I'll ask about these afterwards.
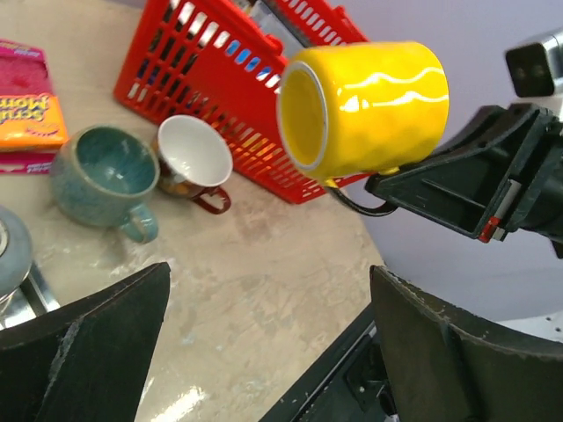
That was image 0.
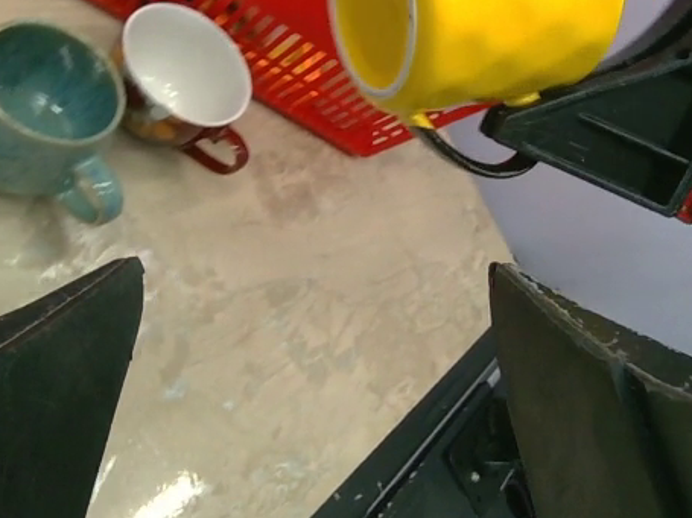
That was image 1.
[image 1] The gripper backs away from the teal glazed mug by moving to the right.
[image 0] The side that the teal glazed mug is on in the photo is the left.
